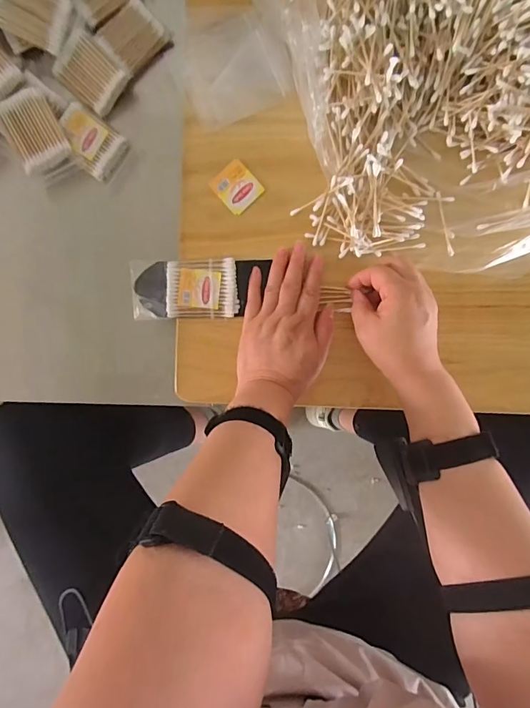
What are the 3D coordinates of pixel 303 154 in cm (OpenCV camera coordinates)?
(4.1, -21.0, 44.3)

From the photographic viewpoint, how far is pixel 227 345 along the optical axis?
0.464m

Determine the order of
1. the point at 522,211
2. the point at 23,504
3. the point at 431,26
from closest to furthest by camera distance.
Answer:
the point at 431,26, the point at 522,211, the point at 23,504

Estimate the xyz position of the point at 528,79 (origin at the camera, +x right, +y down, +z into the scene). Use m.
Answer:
(0.242, -0.252, 0.385)

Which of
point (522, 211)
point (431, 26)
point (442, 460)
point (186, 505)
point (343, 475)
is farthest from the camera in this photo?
point (343, 475)

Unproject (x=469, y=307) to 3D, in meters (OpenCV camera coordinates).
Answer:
(0.222, -0.050, 0.456)

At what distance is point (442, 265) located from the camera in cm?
45.5

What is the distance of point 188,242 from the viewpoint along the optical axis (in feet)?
1.481

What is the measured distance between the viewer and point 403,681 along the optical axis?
15.12 inches

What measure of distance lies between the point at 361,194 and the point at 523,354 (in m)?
0.250

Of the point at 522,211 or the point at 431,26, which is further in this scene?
the point at 522,211

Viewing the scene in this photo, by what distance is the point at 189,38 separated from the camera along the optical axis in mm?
433

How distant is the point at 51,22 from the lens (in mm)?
448

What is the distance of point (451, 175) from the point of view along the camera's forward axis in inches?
17.54

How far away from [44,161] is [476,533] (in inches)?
22.33

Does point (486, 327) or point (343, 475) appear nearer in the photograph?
point (486, 327)

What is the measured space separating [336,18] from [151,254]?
32.1cm

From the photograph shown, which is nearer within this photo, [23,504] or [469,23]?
[469,23]

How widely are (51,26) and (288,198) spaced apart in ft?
1.026

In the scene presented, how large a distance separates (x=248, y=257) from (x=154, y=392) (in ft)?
0.653

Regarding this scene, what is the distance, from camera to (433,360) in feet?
1.278

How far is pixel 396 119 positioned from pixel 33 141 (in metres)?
0.390

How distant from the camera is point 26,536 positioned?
1.652ft
